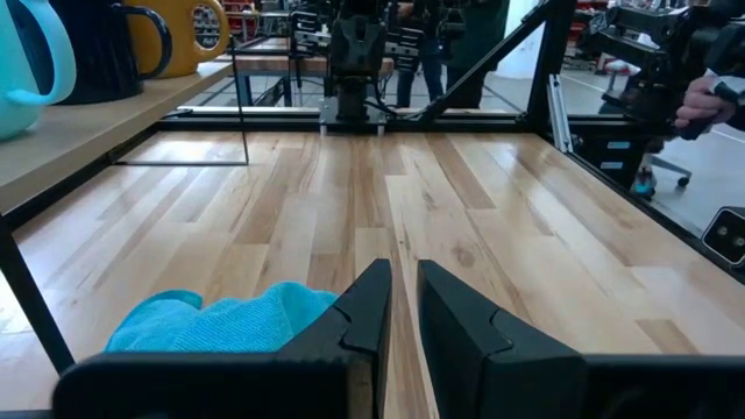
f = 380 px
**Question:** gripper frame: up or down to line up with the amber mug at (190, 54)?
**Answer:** You'd move up.

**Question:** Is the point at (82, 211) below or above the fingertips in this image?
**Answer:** In the image, the point at (82, 211) is above the fingertips.

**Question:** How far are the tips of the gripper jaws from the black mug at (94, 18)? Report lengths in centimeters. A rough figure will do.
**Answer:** The black mug at (94, 18) is 33 cm away.

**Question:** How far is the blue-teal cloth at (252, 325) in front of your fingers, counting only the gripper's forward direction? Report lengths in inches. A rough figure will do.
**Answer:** About 3 in.

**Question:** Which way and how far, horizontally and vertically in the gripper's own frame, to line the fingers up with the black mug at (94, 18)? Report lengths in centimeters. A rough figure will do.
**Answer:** It's 22 cm left and 10 cm up.

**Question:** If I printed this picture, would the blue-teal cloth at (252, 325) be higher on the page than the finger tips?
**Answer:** No.

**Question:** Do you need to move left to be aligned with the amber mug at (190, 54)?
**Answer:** yes

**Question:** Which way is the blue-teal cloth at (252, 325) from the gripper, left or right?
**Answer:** Going by the photo, left.

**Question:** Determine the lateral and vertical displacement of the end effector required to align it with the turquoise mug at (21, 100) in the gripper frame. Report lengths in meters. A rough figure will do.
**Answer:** Move 0.21 m left and 0.04 m up.

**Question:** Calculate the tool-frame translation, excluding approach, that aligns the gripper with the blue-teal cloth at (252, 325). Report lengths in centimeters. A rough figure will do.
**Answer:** Move 8 cm left and 8 cm down.

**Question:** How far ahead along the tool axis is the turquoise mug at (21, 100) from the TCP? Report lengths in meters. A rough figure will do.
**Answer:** Approximately 0.12 m.

